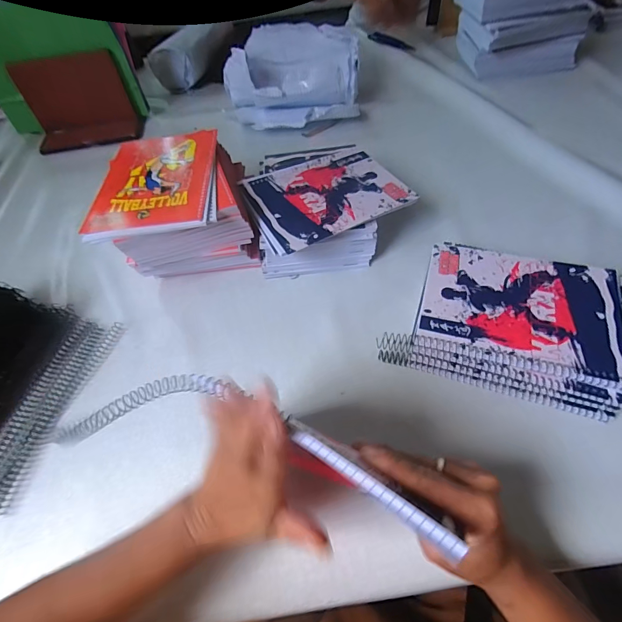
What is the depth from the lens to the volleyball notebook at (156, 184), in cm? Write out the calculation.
Opposite edges: (80, 227), (208, 209)
Actual span across the view ≈ 16.8 cm
Apparent span = √((208 - 80)² + (227 - 209)²) = 129 px
Focal length ≈ 370 px
Depth = focal length × actual span / apparent span = 370 × 16.8 / 129 = 48.2 cm
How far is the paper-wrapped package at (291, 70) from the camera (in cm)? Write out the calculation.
Opposite edges: (222, 77), (358, 77)
Actual span across the view ≈ 27.6 cm
Apparent span = 358 - 222 = 136 px
Depth = focal length × actual span / apparent span = 370 × 27.6 / 136 = 75.1 cm
